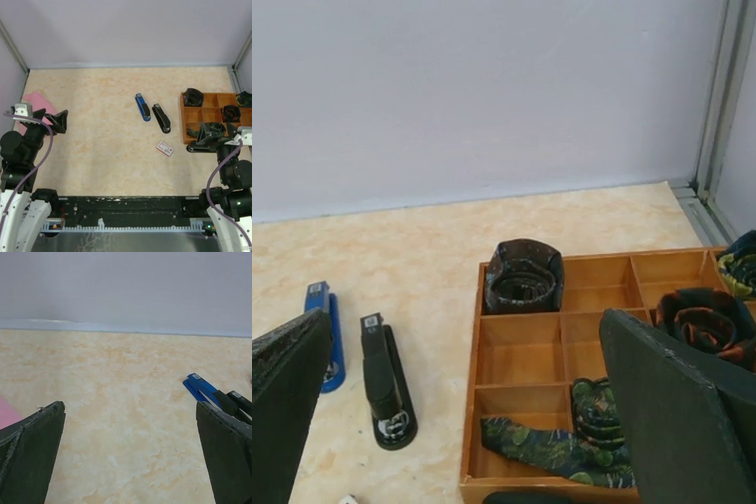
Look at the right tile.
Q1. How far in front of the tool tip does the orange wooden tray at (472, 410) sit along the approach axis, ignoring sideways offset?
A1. Approximately 0.070 m.

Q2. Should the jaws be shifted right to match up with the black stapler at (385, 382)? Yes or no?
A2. no

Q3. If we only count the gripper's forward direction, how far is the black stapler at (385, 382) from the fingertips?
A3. 0.096 m ahead.

